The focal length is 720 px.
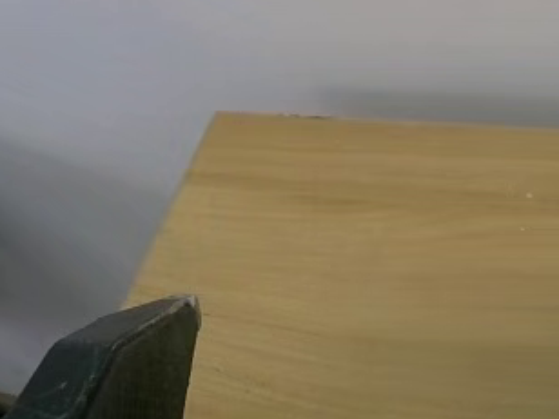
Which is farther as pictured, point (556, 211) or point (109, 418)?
point (556, 211)

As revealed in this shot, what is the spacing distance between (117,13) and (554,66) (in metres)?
0.17

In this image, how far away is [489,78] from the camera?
0.805 ft

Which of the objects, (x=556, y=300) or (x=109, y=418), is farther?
(x=556, y=300)

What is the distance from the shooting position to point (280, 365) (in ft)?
0.74

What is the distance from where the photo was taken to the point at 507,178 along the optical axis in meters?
0.25

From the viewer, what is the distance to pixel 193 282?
0.872 feet

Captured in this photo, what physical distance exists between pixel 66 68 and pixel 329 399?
0.658 ft

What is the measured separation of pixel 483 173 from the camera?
0.25m

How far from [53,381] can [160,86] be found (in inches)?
9.96

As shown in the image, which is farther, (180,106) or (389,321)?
(180,106)

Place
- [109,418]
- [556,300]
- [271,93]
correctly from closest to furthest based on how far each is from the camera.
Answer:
1. [109,418]
2. [556,300]
3. [271,93]

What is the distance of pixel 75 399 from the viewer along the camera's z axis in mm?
69

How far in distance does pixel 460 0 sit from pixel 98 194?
24.9 centimetres

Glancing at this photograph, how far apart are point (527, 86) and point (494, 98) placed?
0.043ft

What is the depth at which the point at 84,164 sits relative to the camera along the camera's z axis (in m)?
0.39

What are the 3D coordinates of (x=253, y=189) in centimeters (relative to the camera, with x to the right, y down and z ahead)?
(-1.0, -0.8, 28.8)

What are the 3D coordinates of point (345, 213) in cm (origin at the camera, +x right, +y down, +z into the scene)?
(2.5, 0.2, 26.3)

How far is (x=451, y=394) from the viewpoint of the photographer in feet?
0.65

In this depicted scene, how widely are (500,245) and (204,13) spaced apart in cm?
14.0

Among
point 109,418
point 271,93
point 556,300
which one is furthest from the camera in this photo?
point 271,93

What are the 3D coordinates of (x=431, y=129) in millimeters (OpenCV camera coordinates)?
(59, -31, 275)

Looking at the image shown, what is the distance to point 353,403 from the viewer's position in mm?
207
